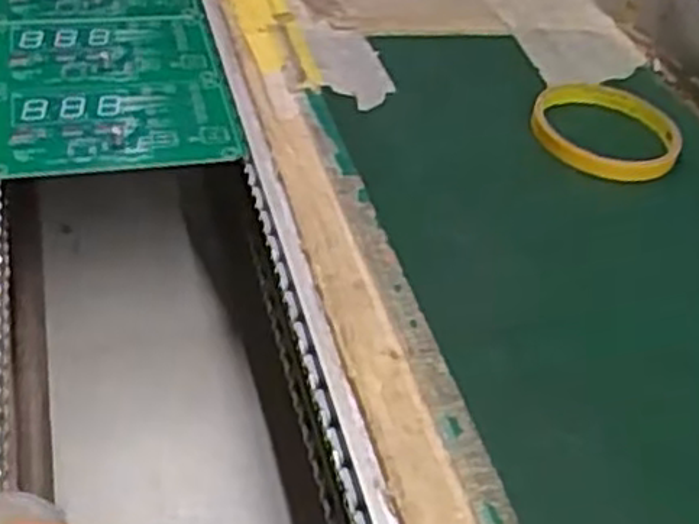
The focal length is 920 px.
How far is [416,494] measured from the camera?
1.031ft

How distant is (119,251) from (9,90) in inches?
4.88

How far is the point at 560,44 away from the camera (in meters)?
0.599

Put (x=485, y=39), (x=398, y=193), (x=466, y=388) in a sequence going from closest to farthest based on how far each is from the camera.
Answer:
(x=466, y=388)
(x=398, y=193)
(x=485, y=39)

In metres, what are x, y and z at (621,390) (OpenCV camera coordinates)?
(0.109, 0.051, 0.363)

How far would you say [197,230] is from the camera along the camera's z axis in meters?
0.607

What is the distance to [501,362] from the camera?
36.9 centimetres

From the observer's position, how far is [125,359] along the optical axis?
0.512 m

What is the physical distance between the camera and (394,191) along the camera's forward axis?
1.474ft

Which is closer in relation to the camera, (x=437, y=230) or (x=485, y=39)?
(x=437, y=230)

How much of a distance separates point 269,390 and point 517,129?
0.646 feet

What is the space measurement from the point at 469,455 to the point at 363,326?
0.072 metres

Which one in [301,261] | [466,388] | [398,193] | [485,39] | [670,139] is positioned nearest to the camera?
[466,388]

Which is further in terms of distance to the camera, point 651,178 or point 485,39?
point 485,39

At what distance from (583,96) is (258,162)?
0.205 metres

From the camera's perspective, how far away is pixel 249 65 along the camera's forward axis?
1.738ft

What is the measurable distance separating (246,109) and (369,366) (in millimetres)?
201

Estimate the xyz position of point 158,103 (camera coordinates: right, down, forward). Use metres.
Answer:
(-0.105, -0.087, 0.507)

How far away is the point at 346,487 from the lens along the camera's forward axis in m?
0.332

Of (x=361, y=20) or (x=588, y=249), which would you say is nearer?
(x=588, y=249)

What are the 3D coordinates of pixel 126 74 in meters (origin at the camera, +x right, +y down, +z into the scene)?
(-0.128, -0.108, 0.531)

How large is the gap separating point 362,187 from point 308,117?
69 millimetres

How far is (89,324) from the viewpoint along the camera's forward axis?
532 millimetres
